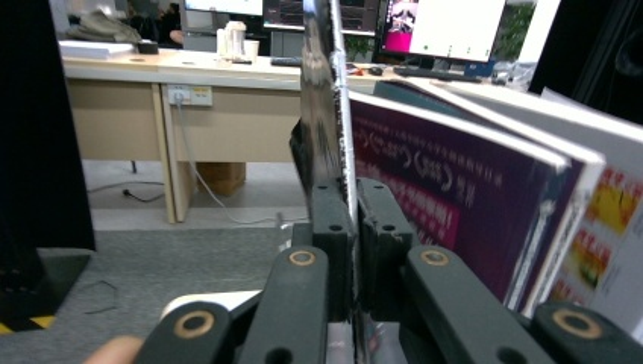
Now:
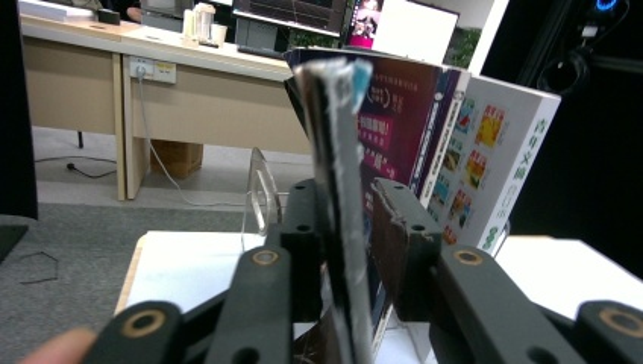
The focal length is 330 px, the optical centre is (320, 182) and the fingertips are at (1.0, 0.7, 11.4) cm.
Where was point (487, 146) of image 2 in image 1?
[610, 229]
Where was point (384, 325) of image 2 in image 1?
out of view
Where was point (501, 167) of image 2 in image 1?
[639, 272]
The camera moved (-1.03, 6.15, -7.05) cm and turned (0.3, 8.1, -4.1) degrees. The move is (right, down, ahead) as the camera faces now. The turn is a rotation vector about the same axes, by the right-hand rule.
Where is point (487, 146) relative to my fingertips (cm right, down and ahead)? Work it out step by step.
Match in image 1: (610, 229)
Lens distortion: small
Without the rotation = (610, 229) rotated by (-0.3, -8.1, 4.1) degrees = (533, 243)
Disparity in y = 243 - 146 = 97 px
Pixels from centre = 243 - 182 = 61 px
Depth = (focal length * move down - pixels from centre * move ahead) / disparity = (330 * 6.15 - 61 * (-7.05)) / 97 = (2029.5 - (-430.05)) / 97 = 2459.55 / 97 = 25.4 cm
Right of the camera = (x - centre x) * depth / focal length = (487 - 320) * 25.4 / 330 = 12.9 cm
Down from the camera = (y - centre y) * depth / focal length = (146 - 182) * 25.4 / 330 = -2.8 cm
Offset = (right, down, depth) - fingertips = (12.9, -2.8, 25.4) - (1.0, 0.7, 11.4) = (11.9, -3.5, 14.0) cm
Would closing now pinch that exact spot? no
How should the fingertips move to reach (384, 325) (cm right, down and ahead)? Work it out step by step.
Match in image 1: out of view, so can't triangulate
Estimated depth ~ 27.1 cm
Right of the camera = (x - centre x) * depth / focal length = (384 - 320) * 27.1 / 330 = 5.3 cm
Down from the camera = (y - centre y) * depth / focal length = (325 - 182) * 27.1 / 330 = 11.7 cm
Offset = (right, down, depth) - fingertips = (5.3, 11.7, 27.1) - (1.0, 0.7, 11.4) = (4.3, 11.0, 15.7) cm
Would closing now pinch that exact spot? no
